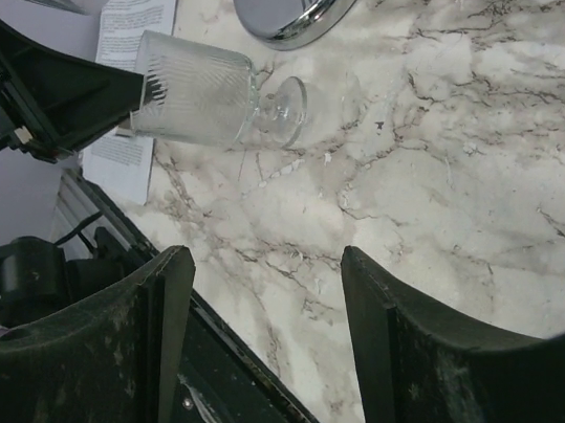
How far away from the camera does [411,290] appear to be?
3.86 inches

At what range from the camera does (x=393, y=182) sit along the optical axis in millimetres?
263

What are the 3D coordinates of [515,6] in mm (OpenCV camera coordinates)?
(125, -110, 216)

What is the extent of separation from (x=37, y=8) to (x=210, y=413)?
1.938ft

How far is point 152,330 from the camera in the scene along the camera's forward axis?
0.336 feet

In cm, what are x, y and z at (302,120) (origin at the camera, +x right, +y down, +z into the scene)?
(1.5, -7.1, 31.9)

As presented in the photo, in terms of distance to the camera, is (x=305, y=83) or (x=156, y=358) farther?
(x=305, y=83)

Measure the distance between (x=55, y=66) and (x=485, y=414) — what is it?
0.985 ft

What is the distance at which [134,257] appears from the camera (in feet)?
1.631

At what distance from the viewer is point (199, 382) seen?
1.311 ft

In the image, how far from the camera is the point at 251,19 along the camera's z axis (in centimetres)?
33.7

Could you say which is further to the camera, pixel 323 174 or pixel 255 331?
pixel 255 331

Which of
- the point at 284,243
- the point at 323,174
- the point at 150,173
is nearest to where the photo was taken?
the point at 323,174

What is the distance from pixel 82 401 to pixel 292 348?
264 millimetres

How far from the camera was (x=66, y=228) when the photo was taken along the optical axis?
0.677 metres

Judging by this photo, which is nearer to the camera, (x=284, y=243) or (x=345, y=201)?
(x=345, y=201)

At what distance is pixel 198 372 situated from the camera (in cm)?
40.2

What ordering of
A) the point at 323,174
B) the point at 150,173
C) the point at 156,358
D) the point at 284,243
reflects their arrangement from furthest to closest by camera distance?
the point at 150,173 → the point at 284,243 → the point at 323,174 → the point at 156,358

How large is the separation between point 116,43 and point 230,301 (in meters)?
0.406

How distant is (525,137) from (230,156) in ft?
0.801

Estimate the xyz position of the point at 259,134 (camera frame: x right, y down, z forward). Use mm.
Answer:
(-20, -66, 353)

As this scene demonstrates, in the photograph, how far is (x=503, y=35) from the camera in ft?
0.720

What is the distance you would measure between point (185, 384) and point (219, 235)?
0.518 feet
